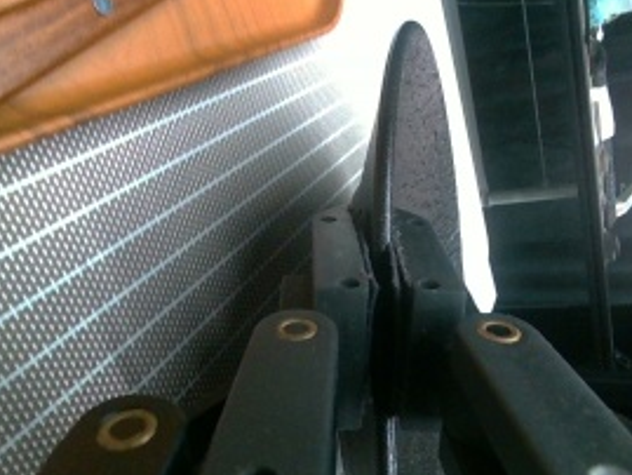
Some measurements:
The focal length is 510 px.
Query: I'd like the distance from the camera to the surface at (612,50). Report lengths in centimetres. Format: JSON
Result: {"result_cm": 144.8}
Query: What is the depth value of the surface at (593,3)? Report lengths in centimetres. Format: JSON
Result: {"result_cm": 116.7}
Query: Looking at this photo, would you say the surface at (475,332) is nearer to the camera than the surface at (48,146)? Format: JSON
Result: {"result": true}
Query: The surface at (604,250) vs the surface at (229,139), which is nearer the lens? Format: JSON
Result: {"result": "surface at (229,139)"}
